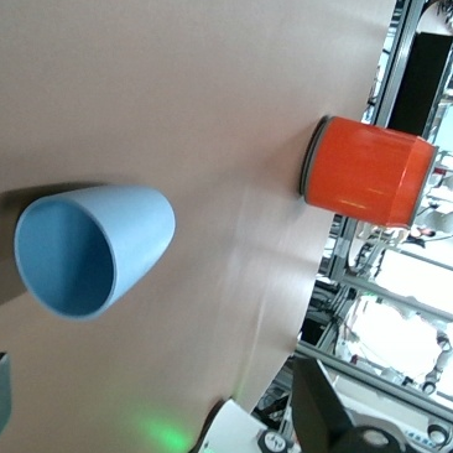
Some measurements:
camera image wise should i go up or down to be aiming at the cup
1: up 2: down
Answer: 1
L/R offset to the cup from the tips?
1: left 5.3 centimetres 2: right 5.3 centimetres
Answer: 1
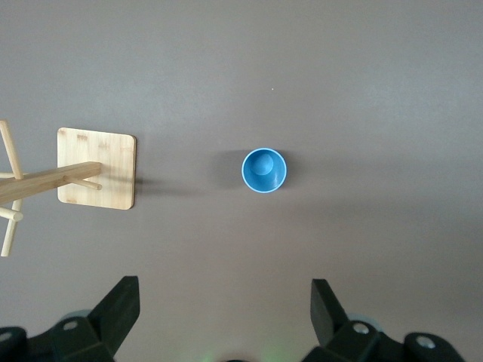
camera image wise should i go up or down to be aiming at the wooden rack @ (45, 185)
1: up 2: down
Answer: 1
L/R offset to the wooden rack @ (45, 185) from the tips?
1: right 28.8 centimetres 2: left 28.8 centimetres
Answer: 2
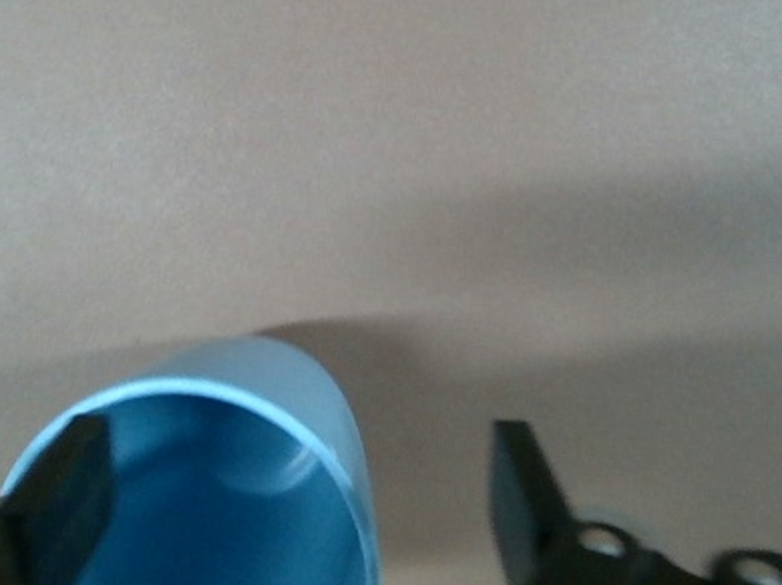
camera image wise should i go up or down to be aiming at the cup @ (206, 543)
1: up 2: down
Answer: 2
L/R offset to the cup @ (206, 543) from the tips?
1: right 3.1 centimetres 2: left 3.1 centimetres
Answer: 2
